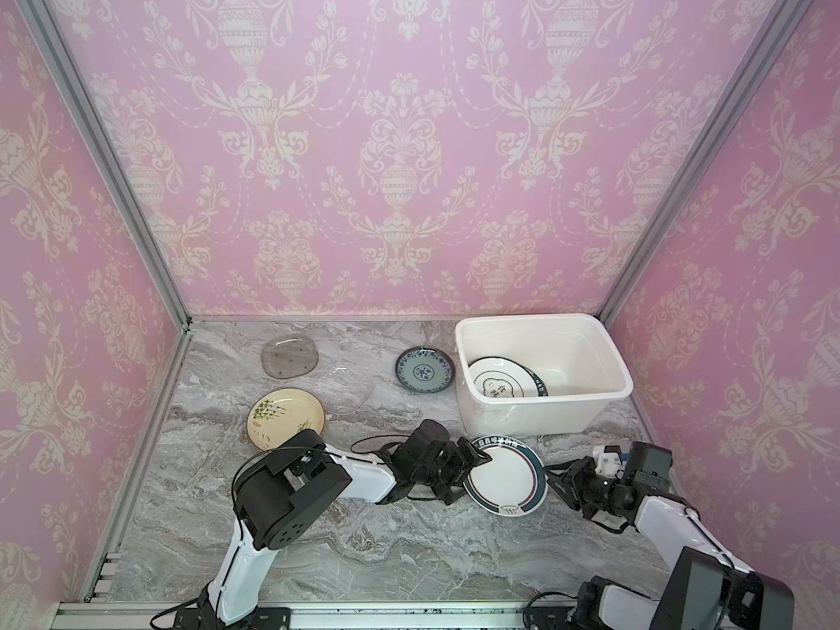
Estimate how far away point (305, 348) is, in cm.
116.7
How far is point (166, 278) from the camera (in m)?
1.142
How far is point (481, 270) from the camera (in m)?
1.148
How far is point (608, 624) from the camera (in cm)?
63.0
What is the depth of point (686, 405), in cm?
96.3
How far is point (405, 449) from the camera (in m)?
0.764
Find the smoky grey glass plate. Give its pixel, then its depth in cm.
(284, 356), 115.6 cm
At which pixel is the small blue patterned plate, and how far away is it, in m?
(424, 368), 1.122 m
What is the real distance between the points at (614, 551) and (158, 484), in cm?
92.8
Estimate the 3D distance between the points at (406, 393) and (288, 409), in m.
0.289
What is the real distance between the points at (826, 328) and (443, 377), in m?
0.679
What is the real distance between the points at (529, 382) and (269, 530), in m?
0.746
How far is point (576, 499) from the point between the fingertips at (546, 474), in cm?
9.6
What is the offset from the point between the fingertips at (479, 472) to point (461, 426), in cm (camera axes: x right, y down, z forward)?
-1.4, -7.7, 11.1
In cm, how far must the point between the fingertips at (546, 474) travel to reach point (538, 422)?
13.9
